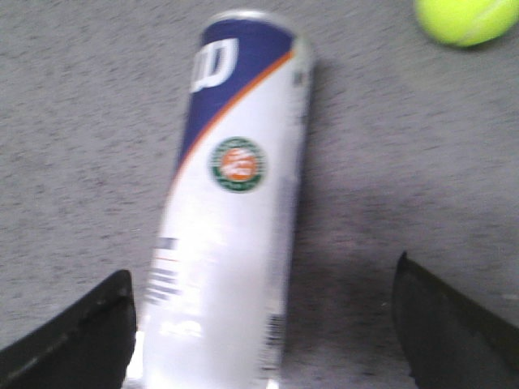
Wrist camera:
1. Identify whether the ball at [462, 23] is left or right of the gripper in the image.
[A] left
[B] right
[B]
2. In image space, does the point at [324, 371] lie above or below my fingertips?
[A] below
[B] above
[A]
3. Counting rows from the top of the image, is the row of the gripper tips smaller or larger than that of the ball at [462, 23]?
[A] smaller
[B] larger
[B]
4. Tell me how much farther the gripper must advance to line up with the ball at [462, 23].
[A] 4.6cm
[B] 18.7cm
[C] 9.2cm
[B]
